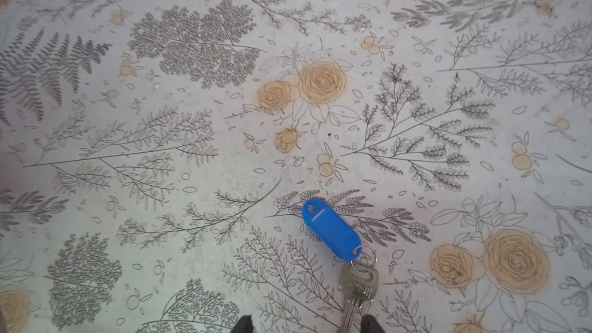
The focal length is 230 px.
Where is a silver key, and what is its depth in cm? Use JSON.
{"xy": [358, 281], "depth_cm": 15.4}
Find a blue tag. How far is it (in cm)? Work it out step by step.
Location: (335, 232)
Edge pixels: (305, 203), (358, 256)
Size in the image = sqrt((358 - 305)**2 + (256 - 203)**2) = 75 px
True size ~ 4.9 cm
Depth = focal length * true size / size in the image = 230 * 4.9 / 75 = 15.0 cm
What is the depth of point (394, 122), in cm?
17.9
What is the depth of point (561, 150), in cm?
16.4
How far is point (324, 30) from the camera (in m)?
0.20
